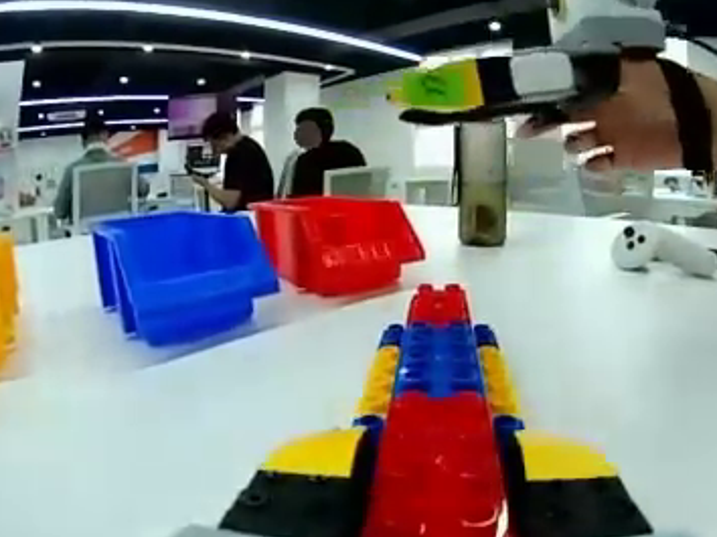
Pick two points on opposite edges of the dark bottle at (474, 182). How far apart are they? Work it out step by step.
Actual span ≈ 7.4 cm
Edge pixels: (456, 182), (507, 182)
Apparent span = 507 − 456 = 51 px
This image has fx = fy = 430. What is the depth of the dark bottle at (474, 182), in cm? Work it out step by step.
Depth = focal length × actual span ÷ apparent span = 430 × 7.4 ÷ 51 = 62.4 cm
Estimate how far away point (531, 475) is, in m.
0.08
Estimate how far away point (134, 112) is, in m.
5.16
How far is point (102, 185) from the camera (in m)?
2.02
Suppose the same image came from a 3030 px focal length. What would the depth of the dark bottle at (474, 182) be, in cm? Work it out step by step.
Depth = focal length × actual span ÷ apparent span = 3030 × 7.4 ÷ 51 = 439.6 cm
